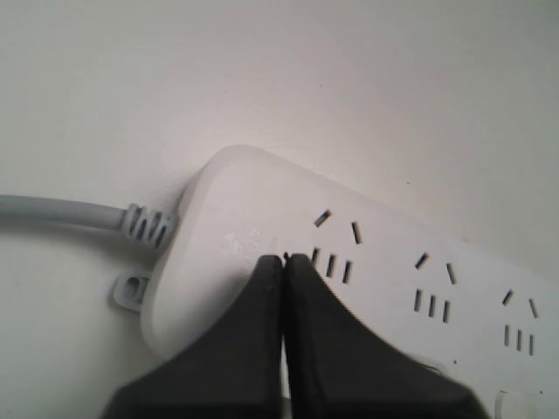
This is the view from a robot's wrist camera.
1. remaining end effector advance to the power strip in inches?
About 1.4 inches
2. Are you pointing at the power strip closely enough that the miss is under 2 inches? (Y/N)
N
